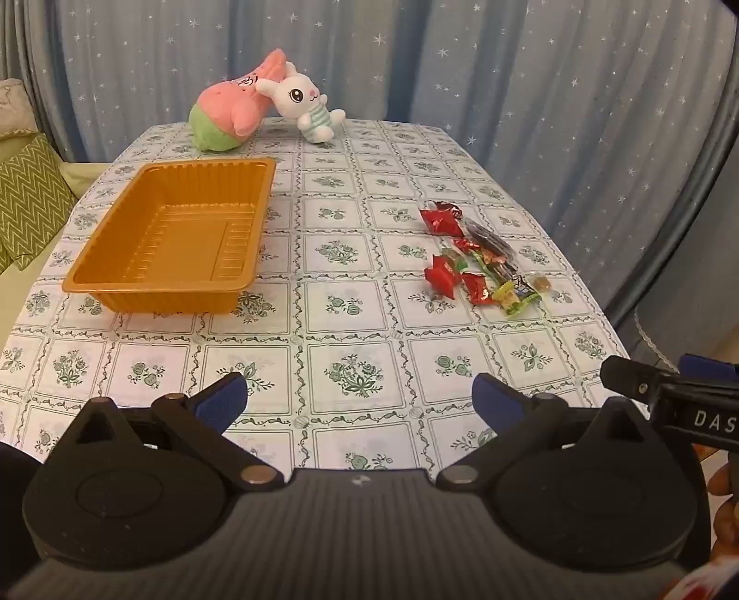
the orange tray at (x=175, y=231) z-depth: 42.2 centimeters
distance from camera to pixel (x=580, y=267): 119.4 centimeters
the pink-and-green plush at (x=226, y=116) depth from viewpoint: 53.0 centimeters
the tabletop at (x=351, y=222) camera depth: 47.8 centimeters
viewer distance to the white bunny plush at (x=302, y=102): 58.6 centimeters
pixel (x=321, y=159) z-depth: 60.5 centimeters
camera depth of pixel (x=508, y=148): 90.8 centimeters
